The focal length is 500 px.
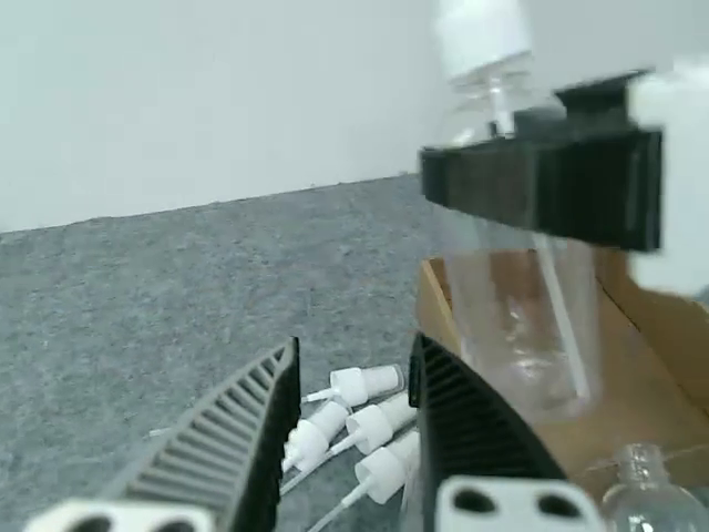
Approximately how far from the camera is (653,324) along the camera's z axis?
33.7cm

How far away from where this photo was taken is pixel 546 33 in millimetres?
475

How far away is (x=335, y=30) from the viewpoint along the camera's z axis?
1.419 ft

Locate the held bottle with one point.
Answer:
(521, 299)

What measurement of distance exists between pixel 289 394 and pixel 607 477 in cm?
20.0

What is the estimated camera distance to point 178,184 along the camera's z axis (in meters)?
0.49

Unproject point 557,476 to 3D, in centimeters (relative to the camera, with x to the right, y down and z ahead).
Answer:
(3.2, 3.3, 8.0)

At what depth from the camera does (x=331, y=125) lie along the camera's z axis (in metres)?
0.48

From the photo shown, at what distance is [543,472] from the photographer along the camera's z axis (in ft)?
0.26

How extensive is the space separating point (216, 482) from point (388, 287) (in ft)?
1.05

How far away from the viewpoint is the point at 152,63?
1.373 feet

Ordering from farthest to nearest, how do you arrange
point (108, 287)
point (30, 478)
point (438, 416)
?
point (108, 287) → point (30, 478) → point (438, 416)

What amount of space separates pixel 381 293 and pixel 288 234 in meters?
0.11

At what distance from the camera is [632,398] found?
0.31 m

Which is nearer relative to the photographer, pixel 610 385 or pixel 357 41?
pixel 610 385

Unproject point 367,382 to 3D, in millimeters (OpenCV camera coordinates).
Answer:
(8, 68, 301)

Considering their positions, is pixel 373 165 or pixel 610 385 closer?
pixel 610 385

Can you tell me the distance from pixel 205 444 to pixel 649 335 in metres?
0.34
